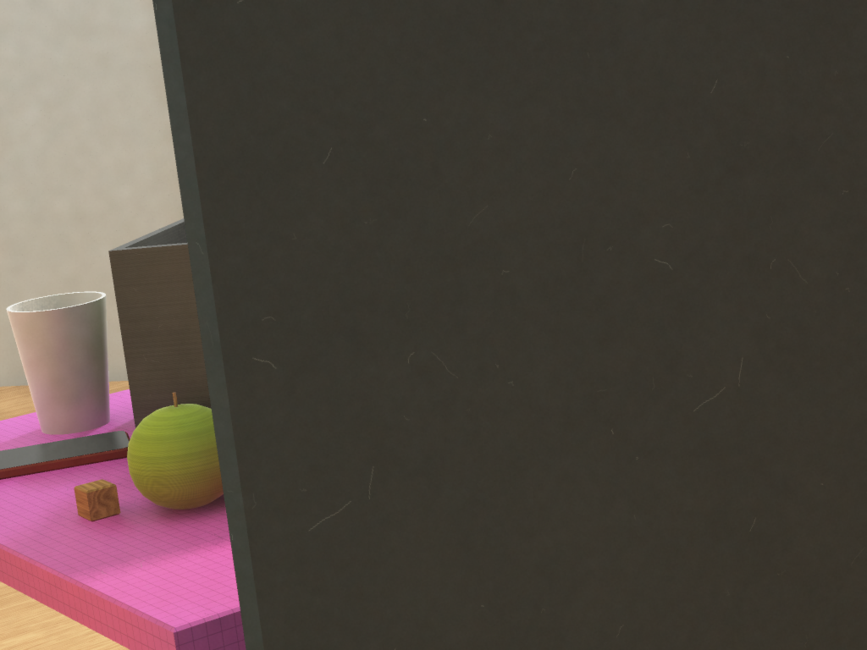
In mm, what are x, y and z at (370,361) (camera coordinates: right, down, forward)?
(-33, 19, 958)

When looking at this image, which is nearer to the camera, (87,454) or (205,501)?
(205,501)

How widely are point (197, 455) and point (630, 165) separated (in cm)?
39.0

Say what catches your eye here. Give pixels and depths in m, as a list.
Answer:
- cup (65, 359): 1.551 m

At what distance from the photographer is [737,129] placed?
1093 millimetres

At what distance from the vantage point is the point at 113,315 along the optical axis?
555.5 cm

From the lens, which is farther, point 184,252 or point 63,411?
point 63,411

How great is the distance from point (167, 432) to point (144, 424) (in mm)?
24

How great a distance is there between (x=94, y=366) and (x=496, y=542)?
25.36 inches

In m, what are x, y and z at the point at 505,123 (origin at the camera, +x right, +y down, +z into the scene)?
(0.039, -0.109, 0.994)

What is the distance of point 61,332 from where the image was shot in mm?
1544

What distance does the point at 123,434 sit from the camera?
1.51 meters

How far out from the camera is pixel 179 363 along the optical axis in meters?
1.40

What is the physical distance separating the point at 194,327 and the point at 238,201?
0.50 m

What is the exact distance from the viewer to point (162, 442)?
4.134 feet

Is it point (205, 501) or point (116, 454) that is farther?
point (116, 454)

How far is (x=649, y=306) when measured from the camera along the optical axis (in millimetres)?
1065

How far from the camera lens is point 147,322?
1402 millimetres
